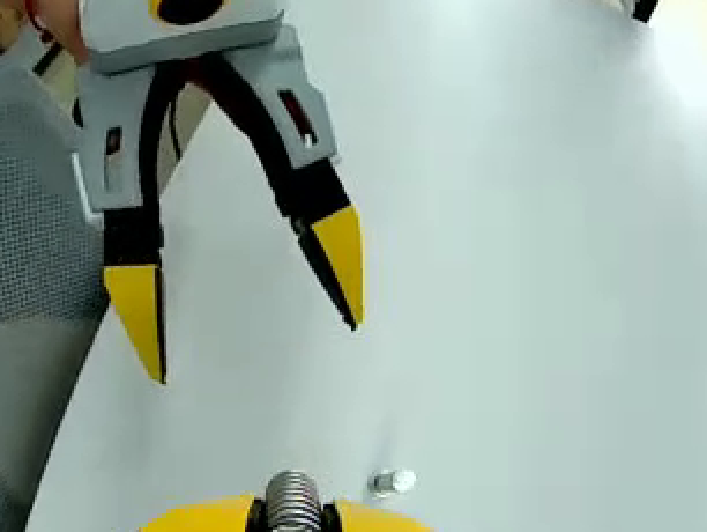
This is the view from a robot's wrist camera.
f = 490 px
**Is pixel (146,121) located more distant from the camera compared to pixel (486,486)? (Y/N)**
N

**What is the depth value of pixel (504,528)? A rough figure will do.**
about 27 cm

**Would pixel (594,507) be more than 10 cm from the camera in this shot? (Y/N)**
Y

**How far away does pixel (458,45) sit from the point where this was shot? A rough figure will do.**
about 46 cm

**What is the distance between the camera and pixel (116,489)? A rough figure will do.**
about 25 cm

**please estimate depth for pixel (564,42)
A rough figure will do.**
about 50 cm

**What's the as-the-crow-flies distance from pixel (504,528) to pixel (594,507)? A rough figure will do.**
about 7 cm

